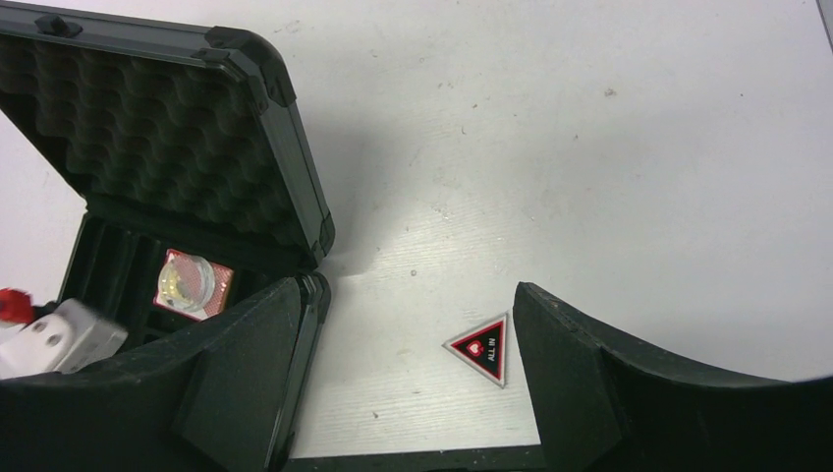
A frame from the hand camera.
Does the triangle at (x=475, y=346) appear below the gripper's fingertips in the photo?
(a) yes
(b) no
a
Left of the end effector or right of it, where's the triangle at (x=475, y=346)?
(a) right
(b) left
a
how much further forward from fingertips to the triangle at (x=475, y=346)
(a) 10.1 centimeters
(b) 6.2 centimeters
a
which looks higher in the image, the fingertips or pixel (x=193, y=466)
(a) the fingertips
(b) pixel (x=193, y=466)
a
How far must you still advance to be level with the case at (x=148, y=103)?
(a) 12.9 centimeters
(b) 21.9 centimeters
b
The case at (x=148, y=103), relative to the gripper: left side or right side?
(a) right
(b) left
b
